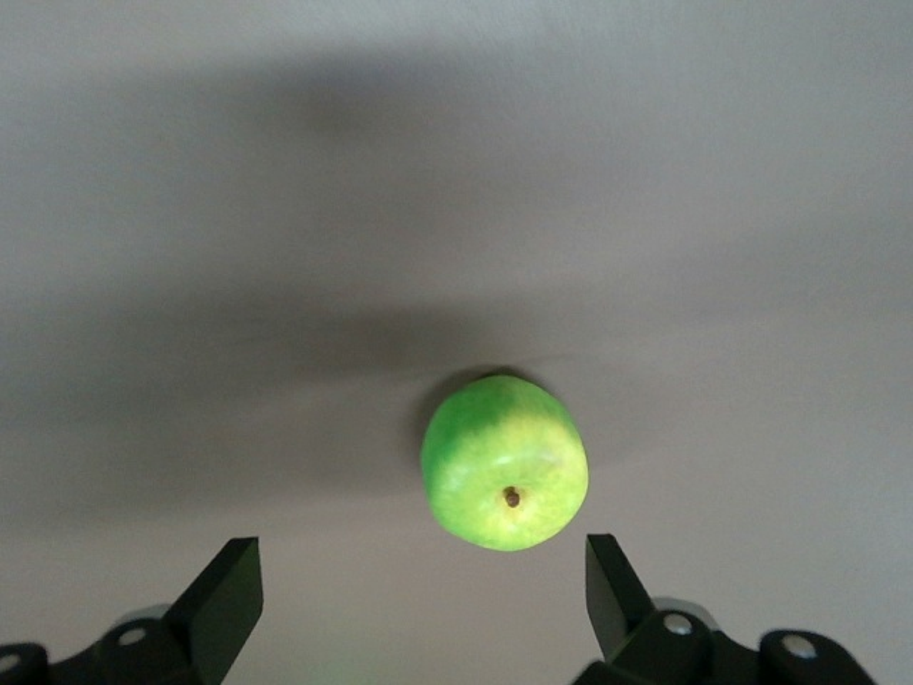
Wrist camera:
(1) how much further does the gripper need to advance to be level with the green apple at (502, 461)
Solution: About 8.1cm
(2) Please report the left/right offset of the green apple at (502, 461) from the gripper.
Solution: 3.1cm to the right
